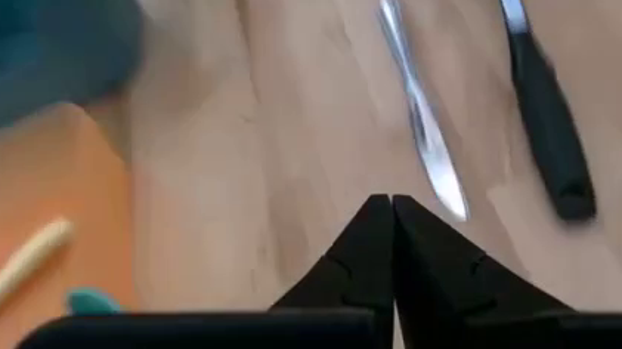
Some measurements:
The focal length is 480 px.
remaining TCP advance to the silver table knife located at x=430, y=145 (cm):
22
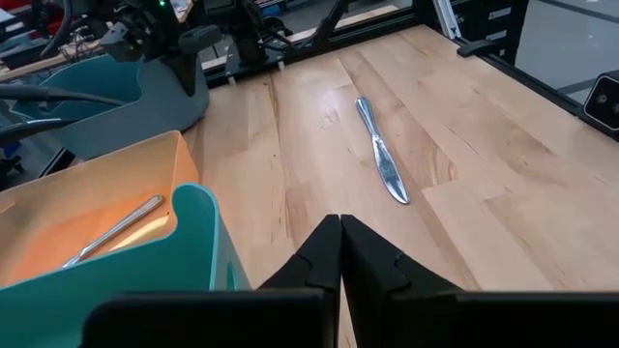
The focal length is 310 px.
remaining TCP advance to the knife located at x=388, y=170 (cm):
24
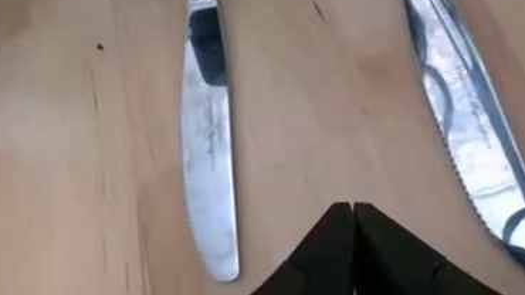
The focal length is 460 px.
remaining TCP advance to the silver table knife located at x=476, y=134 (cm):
3
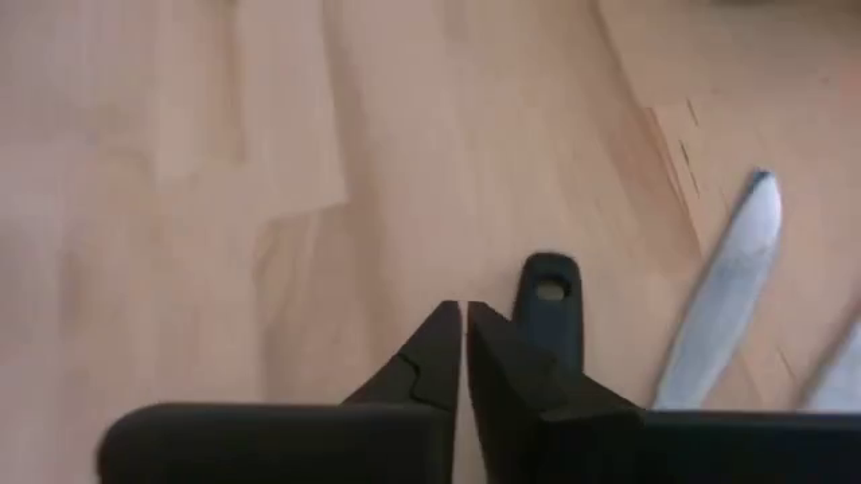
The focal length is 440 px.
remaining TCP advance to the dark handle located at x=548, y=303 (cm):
5
